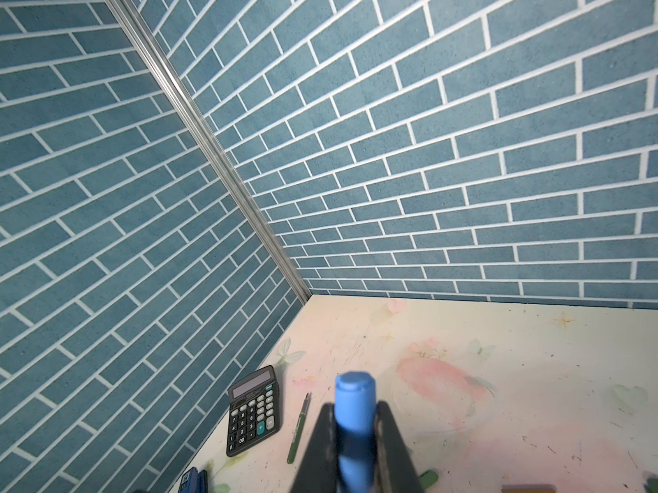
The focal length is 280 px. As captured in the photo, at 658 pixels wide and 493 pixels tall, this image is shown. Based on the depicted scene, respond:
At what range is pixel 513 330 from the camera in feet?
1.580

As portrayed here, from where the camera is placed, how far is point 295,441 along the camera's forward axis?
0.518 m

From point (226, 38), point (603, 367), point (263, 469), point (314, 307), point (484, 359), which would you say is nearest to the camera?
point (603, 367)

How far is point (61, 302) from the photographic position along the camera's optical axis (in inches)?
20.86

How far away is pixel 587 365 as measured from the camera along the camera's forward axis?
382 millimetres

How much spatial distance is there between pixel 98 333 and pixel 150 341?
8.9 centimetres

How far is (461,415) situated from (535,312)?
236 mm

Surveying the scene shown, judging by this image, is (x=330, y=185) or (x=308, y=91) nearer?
(x=308, y=91)

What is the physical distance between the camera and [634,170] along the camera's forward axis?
0.329 m

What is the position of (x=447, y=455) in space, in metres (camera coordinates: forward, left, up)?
(0.383, -0.175, -0.289)

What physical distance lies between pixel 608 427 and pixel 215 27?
0.863 m

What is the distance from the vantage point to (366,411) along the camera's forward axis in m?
0.078

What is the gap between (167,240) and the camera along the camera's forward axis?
66.4 cm

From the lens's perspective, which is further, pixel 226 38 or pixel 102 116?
pixel 102 116

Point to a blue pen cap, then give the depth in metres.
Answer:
(353, 408), 0.078 metres

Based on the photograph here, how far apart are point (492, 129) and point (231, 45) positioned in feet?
1.612

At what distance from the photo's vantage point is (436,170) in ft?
1.550

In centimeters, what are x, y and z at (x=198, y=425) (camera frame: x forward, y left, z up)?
(67.8, 30.9, -40.4)
